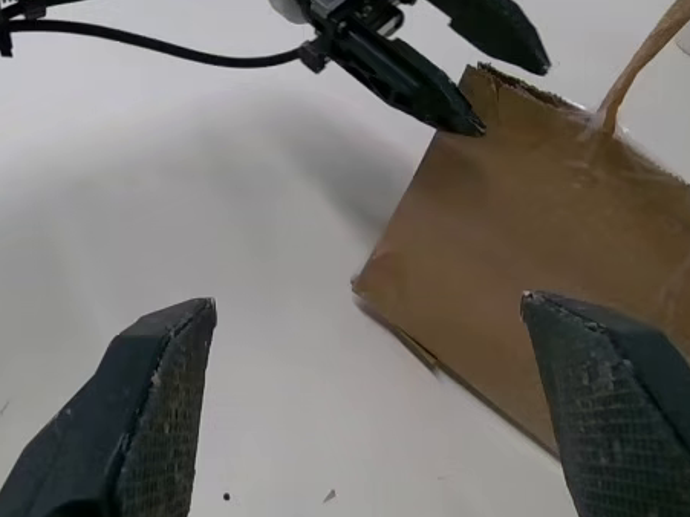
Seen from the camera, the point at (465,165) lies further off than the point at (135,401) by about 0.193 meters.
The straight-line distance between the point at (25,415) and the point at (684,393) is 0.272 meters.
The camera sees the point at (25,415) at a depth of 0.263 meters.
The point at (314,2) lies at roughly 0.250 meters from the camera.
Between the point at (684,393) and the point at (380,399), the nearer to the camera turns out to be the point at (684,393).
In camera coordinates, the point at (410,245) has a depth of 0.286 meters.
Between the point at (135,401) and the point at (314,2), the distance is 0.222 meters.
